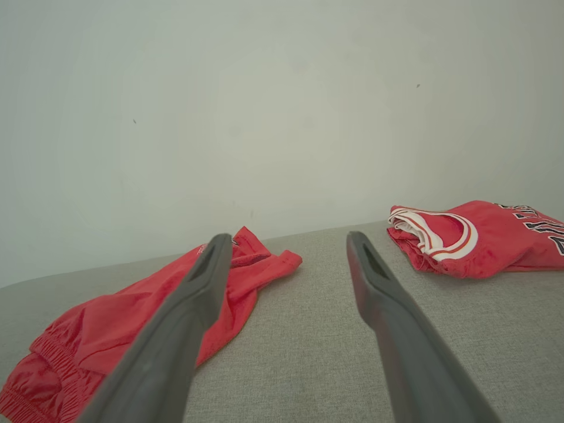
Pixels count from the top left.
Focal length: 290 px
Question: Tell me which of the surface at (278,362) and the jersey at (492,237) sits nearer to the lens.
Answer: the surface at (278,362)

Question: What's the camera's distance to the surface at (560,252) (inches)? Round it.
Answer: 10 inches

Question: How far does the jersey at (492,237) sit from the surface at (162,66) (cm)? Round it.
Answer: 62 centimeters

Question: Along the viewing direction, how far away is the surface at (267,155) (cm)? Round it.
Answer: 61 centimeters

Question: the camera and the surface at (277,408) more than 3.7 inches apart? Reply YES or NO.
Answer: YES

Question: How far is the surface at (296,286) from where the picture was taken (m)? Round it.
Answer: 0.33 meters

